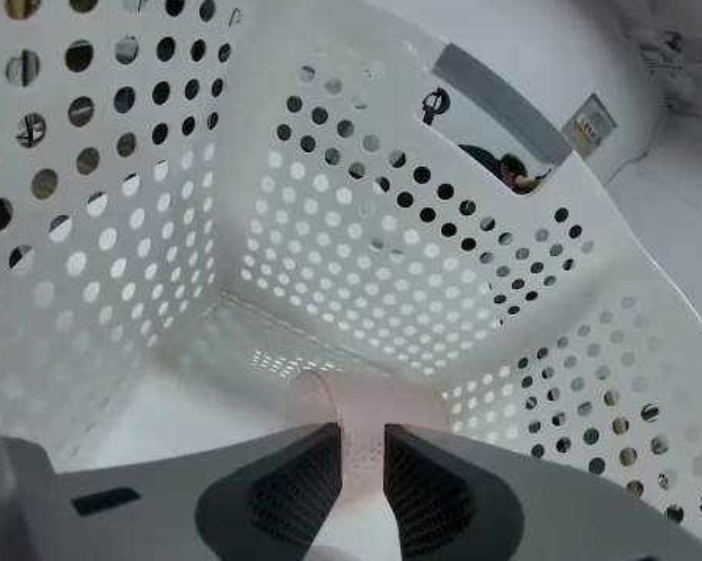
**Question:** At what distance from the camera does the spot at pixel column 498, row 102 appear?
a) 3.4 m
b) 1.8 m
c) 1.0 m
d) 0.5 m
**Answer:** b

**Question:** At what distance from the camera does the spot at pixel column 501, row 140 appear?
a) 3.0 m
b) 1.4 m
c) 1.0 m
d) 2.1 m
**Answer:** d

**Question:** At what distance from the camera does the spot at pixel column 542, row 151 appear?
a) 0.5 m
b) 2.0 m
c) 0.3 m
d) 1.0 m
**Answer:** b

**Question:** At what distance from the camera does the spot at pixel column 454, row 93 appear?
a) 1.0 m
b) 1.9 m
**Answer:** b

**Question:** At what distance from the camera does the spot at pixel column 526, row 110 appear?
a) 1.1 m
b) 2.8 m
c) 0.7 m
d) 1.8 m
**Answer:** d

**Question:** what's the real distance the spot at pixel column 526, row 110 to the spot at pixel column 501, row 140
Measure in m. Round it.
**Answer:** 0.4 m

